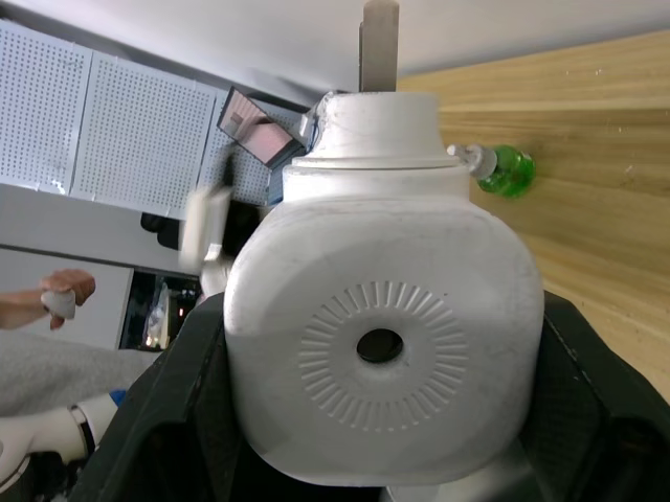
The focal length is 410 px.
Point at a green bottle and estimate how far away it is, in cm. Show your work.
Position in the image: (510, 180)
Opposite edges: (498, 194), (519, 151)
Size in pixels = sqrt((519 - 498)**2 + (194 - 151)**2) = 48 px
True size ~ 4.0 cm
Distance from the camera = focal length * true size / size in pixels = 410 * 4.0 / 48 = 34.2 cm
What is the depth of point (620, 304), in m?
0.27
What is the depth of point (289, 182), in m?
0.08
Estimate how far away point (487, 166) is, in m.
0.35
